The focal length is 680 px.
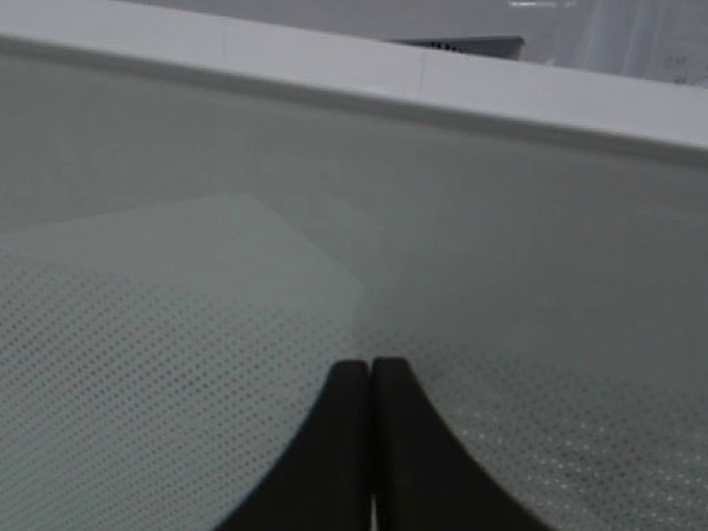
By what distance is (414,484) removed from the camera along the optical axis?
0.080 metres

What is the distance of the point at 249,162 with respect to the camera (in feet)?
0.372

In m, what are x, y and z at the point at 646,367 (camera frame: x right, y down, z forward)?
(0.049, 0.017, 0.113)

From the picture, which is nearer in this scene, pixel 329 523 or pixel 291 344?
pixel 329 523

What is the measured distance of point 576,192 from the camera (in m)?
0.105

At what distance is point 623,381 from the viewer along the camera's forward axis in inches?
4.52

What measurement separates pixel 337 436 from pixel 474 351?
36 millimetres

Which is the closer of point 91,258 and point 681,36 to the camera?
point 91,258

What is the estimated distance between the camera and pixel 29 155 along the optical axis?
0.398ft

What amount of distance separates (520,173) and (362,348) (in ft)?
0.137

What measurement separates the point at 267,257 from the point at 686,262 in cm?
6.8

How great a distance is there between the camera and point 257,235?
118mm

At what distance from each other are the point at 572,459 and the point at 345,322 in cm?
4.8

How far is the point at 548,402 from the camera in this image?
0.119 metres

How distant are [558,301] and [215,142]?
0.062m

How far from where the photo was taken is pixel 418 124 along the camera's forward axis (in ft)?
0.346

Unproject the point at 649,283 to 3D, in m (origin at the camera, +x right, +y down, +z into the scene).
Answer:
(0.047, 0.003, 0.108)

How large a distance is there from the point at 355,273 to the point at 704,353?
58mm

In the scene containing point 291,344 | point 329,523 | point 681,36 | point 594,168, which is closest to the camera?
point 329,523

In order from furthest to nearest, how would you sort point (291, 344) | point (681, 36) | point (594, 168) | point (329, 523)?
point (681, 36), point (291, 344), point (594, 168), point (329, 523)

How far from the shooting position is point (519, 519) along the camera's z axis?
71 mm

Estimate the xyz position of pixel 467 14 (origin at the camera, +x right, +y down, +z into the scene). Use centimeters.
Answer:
(4.8, -10.7, 28.8)
